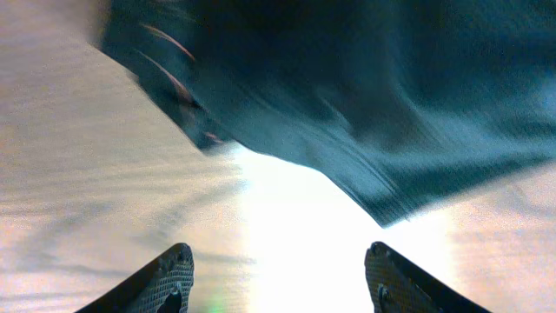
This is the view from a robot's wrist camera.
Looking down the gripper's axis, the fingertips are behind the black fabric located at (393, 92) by 5 cm.
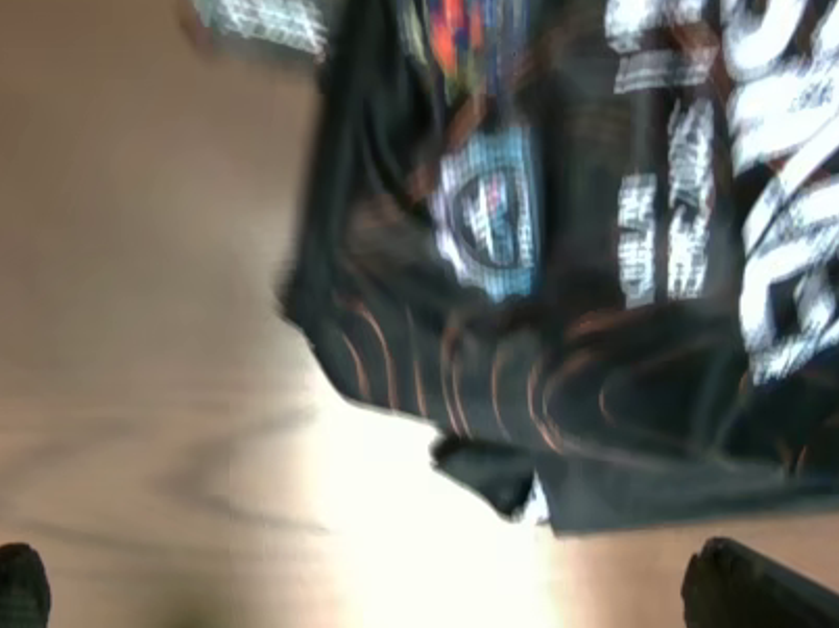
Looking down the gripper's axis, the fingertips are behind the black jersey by 16 cm.
